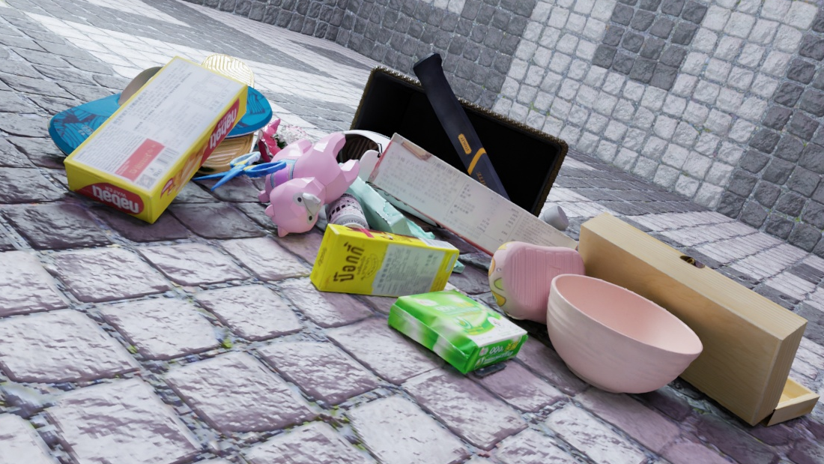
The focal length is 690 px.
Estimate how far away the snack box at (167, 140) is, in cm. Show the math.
Edge pixels: (210, 70), (101, 202)
True size parallel to the image plane ~ 17.6 cm
Size in the image = sqrt((210 - 101)**2 + (202 - 70)**2) = 171 px
Distance from the camera = focal length * true size / size in the image = 690 * 17.6 / 171 = 71.0 cm
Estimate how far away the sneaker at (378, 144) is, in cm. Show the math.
Edge pixels: (343, 146), (437, 225)
True size parallel to the image plane ~ 17.5 cm
Size in the image = sqrt((437 - 343)**2 + (225 - 146)**2) = 123 px
Distance from the camera = focal length * true size / size in the image = 690 * 17.5 / 123 = 98.2 cm
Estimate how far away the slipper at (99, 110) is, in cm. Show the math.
Edge pixels: (48, 128), (269, 105)
True size parallel to the image plane ~ 26.1 cm
Size in the image = sqrt((269 - 48)**2 + (128 - 105)**2) = 222 px
Distance from the camera = focal length * true size / size in the image = 690 * 26.1 / 222 = 81.1 cm
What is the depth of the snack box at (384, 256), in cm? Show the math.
Edge pixels: (316, 256), (449, 277)
True size parallel to the image plane ~ 13.4 cm
Size in the image = sqrt((449 - 316)**2 + (277 - 256)**2) = 135 px
Distance from the camera = focal length * true size / size in the image = 690 * 13.4 / 135 = 68.5 cm
